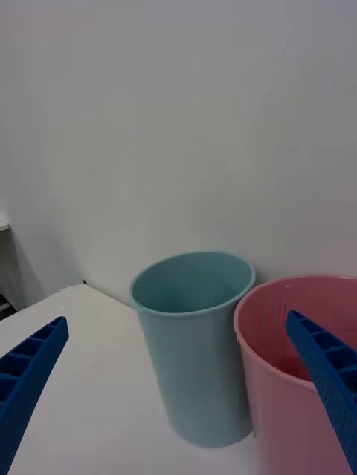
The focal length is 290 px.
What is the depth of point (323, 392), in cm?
10.0
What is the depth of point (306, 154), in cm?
31.7
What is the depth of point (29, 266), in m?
1.36
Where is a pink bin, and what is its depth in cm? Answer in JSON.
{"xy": [275, 386], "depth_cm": 22.7}
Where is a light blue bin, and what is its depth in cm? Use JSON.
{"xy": [193, 356], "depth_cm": 34.2}
